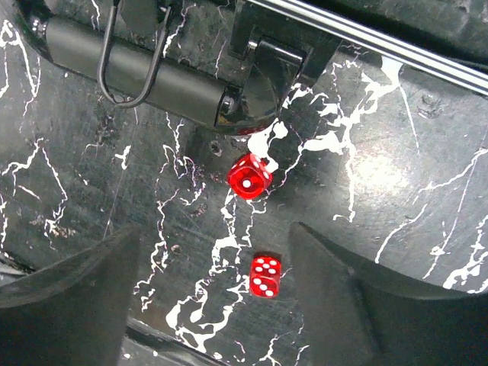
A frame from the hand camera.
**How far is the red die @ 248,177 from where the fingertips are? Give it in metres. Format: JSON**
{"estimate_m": 0.036}

